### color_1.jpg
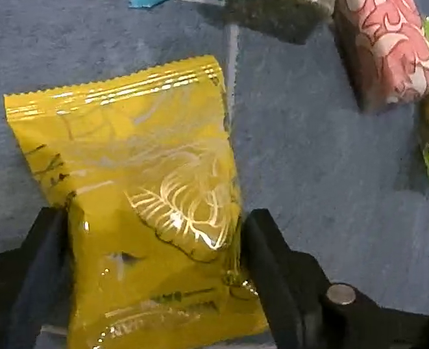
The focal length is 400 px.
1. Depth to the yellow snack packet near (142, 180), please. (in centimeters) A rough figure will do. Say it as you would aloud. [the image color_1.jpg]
eleven centimetres
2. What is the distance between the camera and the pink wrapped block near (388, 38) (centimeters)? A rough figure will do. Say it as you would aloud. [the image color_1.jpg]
thirteen centimetres
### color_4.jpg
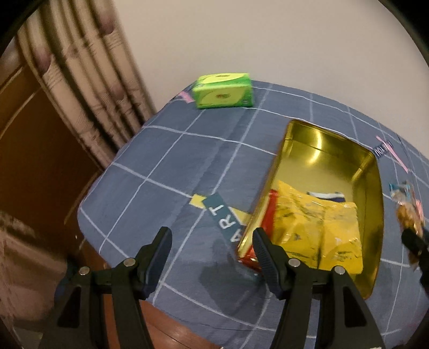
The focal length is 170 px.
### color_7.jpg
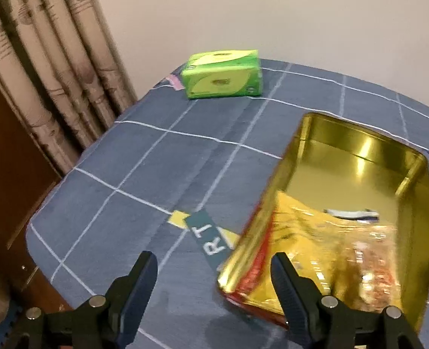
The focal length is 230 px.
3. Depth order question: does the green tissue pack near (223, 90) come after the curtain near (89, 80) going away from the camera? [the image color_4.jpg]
no
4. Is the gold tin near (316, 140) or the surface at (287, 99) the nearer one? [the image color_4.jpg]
the gold tin near (316, 140)
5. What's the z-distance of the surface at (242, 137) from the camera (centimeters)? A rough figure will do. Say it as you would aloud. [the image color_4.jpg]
twenty-nine centimetres
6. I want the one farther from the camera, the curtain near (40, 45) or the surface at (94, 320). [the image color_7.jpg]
the curtain near (40, 45)
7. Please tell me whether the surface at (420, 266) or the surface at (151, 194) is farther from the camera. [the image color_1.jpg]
the surface at (420, 266)
